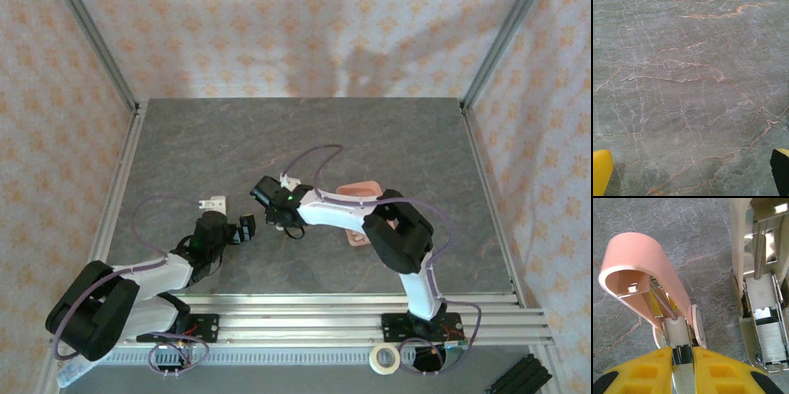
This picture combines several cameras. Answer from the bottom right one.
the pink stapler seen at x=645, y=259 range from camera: 51 mm.
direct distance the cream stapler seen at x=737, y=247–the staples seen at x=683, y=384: 79 mm.
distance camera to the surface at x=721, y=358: 76 mm.
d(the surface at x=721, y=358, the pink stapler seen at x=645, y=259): 56 mm.
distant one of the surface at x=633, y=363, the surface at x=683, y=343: The surface at x=683, y=343.
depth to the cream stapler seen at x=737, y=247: 60 mm.
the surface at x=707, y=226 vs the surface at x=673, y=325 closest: The surface at x=673, y=325.
